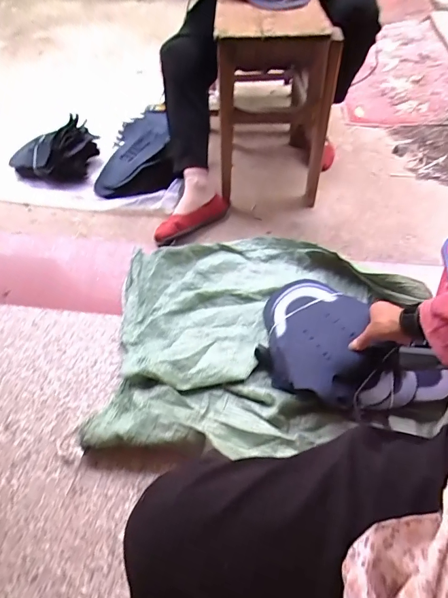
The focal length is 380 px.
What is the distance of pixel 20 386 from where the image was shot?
0.801 m

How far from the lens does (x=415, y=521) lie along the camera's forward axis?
0.275 meters

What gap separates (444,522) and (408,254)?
84.4cm

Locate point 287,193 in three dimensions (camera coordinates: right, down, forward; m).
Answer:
(0.196, -0.327, 1.172)

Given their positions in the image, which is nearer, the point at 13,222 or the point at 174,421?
the point at 174,421

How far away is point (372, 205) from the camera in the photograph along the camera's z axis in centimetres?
112.0

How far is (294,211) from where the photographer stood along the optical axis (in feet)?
3.580

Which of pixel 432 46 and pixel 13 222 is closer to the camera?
pixel 13 222

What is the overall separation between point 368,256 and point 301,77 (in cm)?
50.4

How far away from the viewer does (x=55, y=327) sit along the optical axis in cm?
86.0

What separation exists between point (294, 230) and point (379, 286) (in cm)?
31.4

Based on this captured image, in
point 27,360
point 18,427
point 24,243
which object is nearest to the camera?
point 18,427

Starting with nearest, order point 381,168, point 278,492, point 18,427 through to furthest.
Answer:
point 278,492
point 18,427
point 381,168

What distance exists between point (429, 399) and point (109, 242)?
0.829 m

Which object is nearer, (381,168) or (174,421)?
(174,421)

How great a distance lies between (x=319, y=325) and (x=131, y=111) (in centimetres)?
119.8

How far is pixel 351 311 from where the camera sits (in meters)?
0.715

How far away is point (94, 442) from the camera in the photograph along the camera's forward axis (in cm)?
68.1

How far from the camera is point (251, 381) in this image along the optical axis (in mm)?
755

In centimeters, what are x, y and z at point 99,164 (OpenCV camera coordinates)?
(-42.1, -45.3, 127.2)

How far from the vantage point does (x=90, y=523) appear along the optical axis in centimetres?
66.0

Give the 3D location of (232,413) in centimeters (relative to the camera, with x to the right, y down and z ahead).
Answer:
(1.6, 21.9, 72.9)

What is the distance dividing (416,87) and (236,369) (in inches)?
63.15
